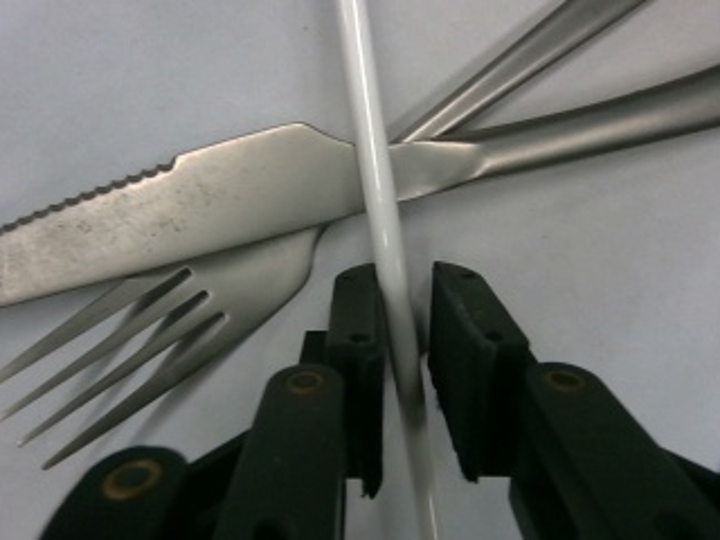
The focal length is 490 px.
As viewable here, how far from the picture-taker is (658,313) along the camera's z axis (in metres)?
0.12

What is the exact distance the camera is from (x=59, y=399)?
10.2cm

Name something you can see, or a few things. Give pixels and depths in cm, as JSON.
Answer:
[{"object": "steel fork", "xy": [250, 284], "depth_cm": 10.4}, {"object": "serrated steel table knife", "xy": [113, 230], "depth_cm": 9.5}, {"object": "white chopstick", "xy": [383, 212], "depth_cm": 10.1}]

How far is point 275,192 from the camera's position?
0.10 m

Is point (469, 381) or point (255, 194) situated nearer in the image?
point (469, 381)

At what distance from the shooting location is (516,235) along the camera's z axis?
114mm

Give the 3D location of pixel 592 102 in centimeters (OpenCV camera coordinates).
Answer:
(5.5, -4.0, 11.4)

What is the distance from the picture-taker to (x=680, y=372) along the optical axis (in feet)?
0.40

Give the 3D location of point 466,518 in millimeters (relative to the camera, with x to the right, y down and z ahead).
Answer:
(25, 59, 114)

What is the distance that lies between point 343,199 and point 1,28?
0.254ft

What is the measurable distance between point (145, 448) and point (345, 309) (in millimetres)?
35

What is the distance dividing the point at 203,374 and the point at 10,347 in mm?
39

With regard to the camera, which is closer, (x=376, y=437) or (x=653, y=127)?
(x=376, y=437)

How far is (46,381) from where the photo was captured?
0.10 metres

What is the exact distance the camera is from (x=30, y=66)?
100 mm

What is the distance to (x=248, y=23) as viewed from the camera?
0.10 meters

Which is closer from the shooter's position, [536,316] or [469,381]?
[469,381]
